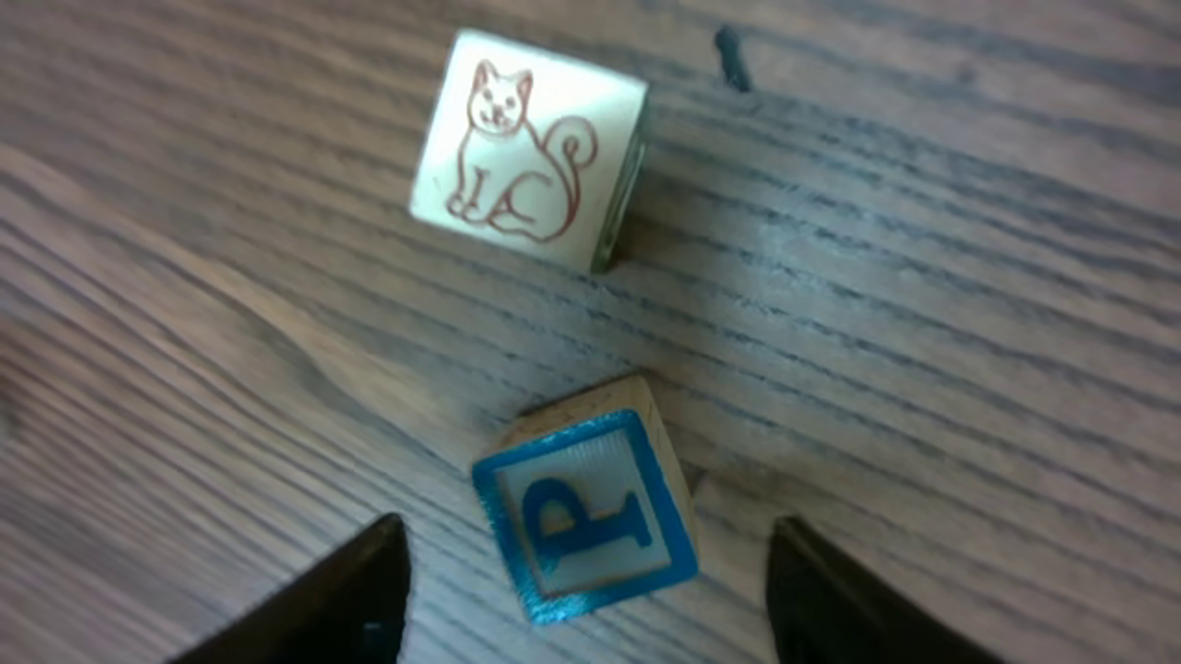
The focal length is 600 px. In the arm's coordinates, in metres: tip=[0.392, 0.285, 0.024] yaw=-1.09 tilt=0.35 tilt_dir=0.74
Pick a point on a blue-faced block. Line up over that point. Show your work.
Blue-faced block: at (580, 486)
Going straight down, the gripper lands at: (584, 548)
Error right in the picture ≈ -0.001 m
Error up in the picture ≈ 0.011 m
Picture right, in the arm's axes = (cos(yaw), sin(yaw)) = (cos(-1.09), sin(-1.09)) = (0.462, -0.887)
Picture up, in the arm's axes = (-sin(yaw), cos(yaw)) = (0.887, 0.462)
Move = error right × picture right + error up × picture up = -0.001 × (0.462, -0.887) + 0.011 × (0.887, 0.462) = (0.009, 0.006) m
New position = tip + move = (0.392, 0.285) + (0.009, 0.006) = (0.401, 0.291) m
Distance to move = √(0.009² + 0.006²) = 0.011 m
Lined up already (within 0.02 m)? 0.011 < 0.02, so yes
